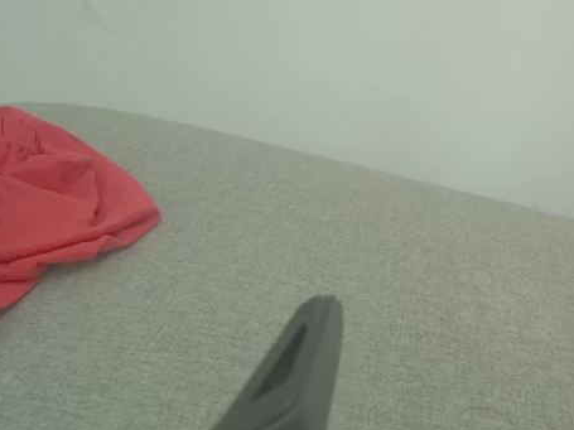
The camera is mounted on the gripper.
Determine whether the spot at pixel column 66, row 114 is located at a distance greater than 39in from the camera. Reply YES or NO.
NO.

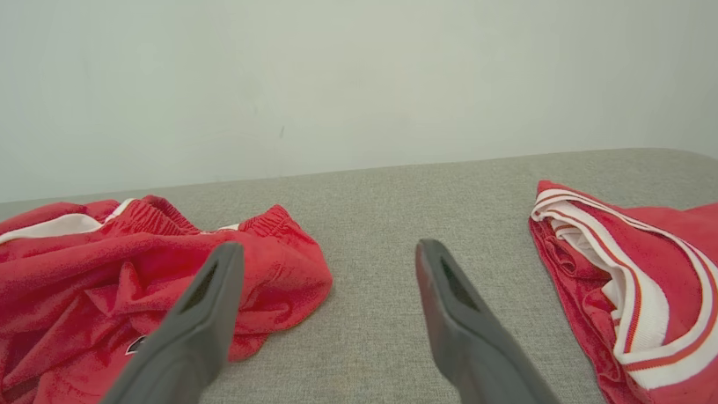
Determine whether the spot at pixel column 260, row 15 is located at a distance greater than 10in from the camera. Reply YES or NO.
YES.

